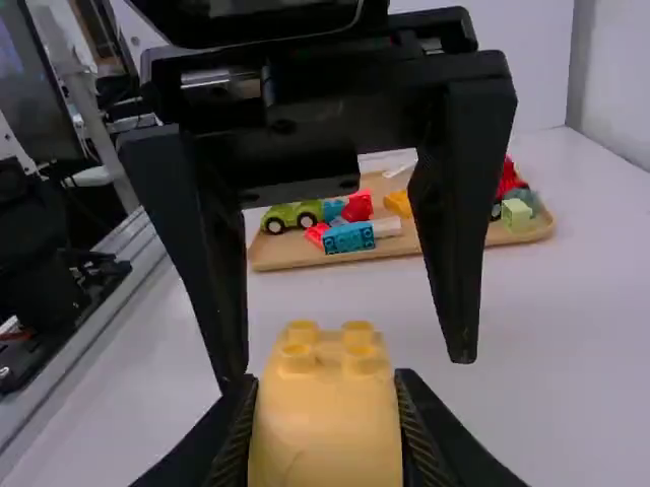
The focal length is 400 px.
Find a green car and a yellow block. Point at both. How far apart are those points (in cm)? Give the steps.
Green car: pixel (303, 215), depth ≈ 57.1 cm
Yellow block: pixel (326, 426), depth ≈ 8.3 cm
Difference in the image plane ≈ 9.0 cm
Depth difference = 57.1 - 8.3 = 48.8 cm
Distance = √(difference in the image plane² + depth difference²) = √(9.0² + 48.8²) = 49.6 cm
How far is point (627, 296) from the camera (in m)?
0.343
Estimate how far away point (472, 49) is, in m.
0.117
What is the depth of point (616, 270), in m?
0.373
